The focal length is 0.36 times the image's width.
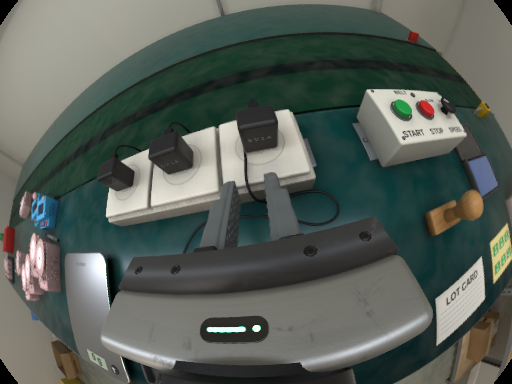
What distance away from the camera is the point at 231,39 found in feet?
1.215

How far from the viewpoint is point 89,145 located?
34.0 centimetres

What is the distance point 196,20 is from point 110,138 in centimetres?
64.9

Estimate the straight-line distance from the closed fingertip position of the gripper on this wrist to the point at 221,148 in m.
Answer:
0.064

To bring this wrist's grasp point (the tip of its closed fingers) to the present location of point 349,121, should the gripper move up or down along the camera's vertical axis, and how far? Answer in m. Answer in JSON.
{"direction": "up", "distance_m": 0.094}

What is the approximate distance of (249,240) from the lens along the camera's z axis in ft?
0.617

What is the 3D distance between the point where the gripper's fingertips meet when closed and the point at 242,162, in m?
0.036

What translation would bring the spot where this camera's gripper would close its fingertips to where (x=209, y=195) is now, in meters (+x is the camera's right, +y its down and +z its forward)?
(-0.042, 0.007, 0.024)

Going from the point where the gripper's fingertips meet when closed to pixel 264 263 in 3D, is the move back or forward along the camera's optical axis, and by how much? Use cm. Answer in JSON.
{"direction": "back", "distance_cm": 9.5}

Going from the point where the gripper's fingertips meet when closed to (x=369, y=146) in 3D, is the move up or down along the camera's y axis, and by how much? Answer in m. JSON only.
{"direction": "up", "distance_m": 0.054}

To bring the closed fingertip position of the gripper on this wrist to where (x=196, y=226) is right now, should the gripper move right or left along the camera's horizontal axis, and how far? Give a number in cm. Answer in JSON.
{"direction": "left", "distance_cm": 6.5}

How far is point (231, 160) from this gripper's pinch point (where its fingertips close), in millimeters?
44

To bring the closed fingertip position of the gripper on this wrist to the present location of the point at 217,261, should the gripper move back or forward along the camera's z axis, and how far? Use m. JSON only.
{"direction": "back", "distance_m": 0.090}

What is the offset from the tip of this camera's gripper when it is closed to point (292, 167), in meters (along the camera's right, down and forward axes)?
(0.037, -0.019, 0.014)

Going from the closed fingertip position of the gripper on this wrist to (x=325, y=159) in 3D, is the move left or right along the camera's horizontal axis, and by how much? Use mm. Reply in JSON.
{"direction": "right", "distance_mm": 86}

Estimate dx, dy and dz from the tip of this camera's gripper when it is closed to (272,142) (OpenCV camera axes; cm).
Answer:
(1.9, -4.1, 1.1)

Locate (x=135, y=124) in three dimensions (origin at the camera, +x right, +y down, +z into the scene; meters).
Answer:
(-0.255, -0.143, 0.313)

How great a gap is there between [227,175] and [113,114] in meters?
0.447

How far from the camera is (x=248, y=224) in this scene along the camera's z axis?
0.638 ft

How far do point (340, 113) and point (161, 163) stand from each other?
237mm
